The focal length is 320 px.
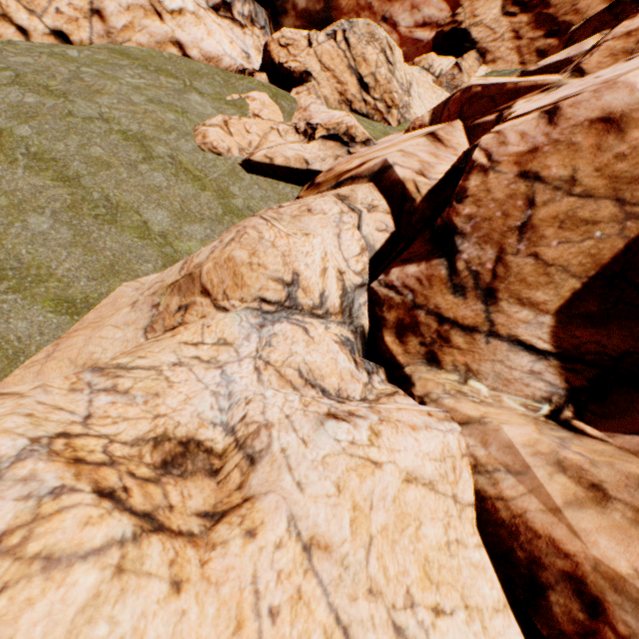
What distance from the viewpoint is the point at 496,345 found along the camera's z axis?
228 inches

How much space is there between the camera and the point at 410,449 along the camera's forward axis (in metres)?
4.43

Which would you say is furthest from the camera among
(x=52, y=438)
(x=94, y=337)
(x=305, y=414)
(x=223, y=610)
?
(x=94, y=337)

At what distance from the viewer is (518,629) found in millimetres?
3615

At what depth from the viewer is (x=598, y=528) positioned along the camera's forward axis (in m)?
3.52

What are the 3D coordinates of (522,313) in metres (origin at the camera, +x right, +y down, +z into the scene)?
(3.64, -0.12, 5.73)

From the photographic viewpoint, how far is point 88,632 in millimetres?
1959

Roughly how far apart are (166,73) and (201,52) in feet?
19.8

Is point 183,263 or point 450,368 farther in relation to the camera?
point 183,263

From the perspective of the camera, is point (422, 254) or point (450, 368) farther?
point (422, 254)

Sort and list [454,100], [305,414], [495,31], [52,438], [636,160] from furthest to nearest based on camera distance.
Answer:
1. [495,31]
2. [454,100]
3. [636,160]
4. [305,414]
5. [52,438]

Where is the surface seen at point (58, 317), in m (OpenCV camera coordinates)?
(-6.63, -0.06, 8.12)

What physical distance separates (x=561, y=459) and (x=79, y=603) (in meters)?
5.04

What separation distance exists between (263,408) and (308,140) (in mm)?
13056

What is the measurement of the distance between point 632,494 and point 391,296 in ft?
14.8

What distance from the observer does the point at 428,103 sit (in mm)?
20625

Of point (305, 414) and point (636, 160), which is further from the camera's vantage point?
point (636, 160)

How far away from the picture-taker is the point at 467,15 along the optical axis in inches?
985

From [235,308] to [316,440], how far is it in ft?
11.2

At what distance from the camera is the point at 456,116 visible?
1234 cm

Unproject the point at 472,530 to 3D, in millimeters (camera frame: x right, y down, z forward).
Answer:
(1947, 2682, 4059)

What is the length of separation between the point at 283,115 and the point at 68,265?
41.2 ft

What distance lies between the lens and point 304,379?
5496 millimetres
